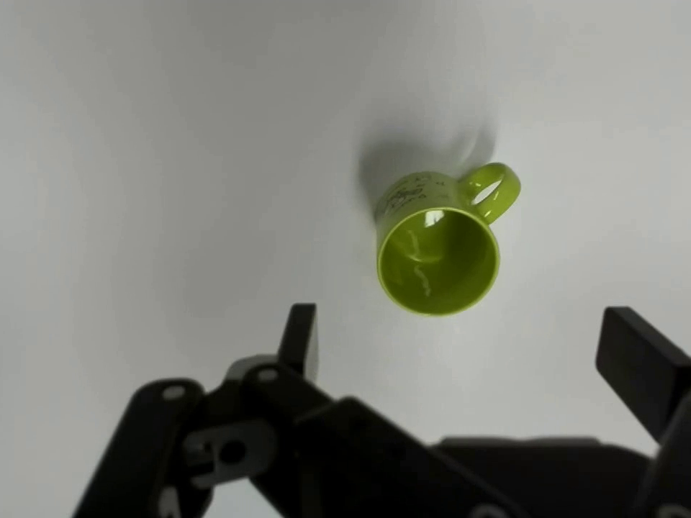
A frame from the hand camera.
far object the point at (579, 50) vs the point at (630, 283): The point at (630, 283).
the lime-green mug at pixel (437, 263) z-depth: 44.2 cm.
the point at (630, 283) to the lime-green mug at pixel (437, 263) straight line: 17.9 cm.
3D distance between the point at (530, 244) and the point at (579, 50): 15.8 cm.
